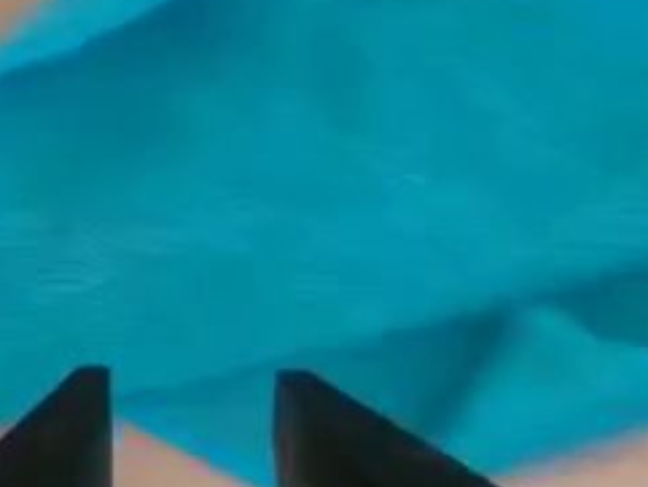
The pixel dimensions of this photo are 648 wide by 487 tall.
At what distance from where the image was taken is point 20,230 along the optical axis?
252 millimetres

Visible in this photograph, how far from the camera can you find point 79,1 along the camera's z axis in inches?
10.69

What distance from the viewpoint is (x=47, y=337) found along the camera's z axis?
0.247 metres

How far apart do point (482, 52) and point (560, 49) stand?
0.090 feet

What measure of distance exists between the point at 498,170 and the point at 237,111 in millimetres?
87

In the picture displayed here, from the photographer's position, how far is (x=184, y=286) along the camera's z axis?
10.39 inches

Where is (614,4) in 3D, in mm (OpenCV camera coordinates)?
(95, -81, 329)

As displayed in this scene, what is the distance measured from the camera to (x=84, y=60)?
0.269 m

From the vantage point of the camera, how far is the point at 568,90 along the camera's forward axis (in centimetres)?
31.7

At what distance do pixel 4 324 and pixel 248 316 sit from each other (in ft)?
0.242

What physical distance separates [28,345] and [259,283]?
0.240 feet

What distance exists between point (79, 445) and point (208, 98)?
21.2cm

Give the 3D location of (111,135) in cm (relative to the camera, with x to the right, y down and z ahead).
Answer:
(-6.6, -3.4, 26.7)

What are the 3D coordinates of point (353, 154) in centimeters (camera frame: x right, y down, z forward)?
(0.8, -2.8, 29.0)

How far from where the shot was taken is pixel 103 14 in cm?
27.2

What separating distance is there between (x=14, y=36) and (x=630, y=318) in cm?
21.7

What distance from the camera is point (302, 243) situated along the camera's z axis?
0.279 metres

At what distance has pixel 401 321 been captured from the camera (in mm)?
285
